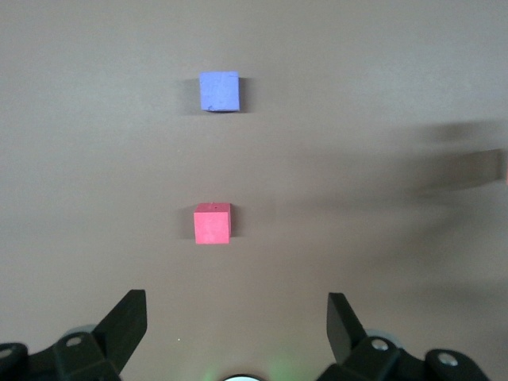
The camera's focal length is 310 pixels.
Zoomed in at the top of this image and scrolling down, which of the purple-blue cube at column 219, row 86 or the red-pink cube at column 212, row 217 comes into view first?
Answer: the purple-blue cube
Reading the picture as a north-up map, is the purple-blue cube at column 219, row 86 further north than the red-pink cube at column 212, row 217?
Answer: yes
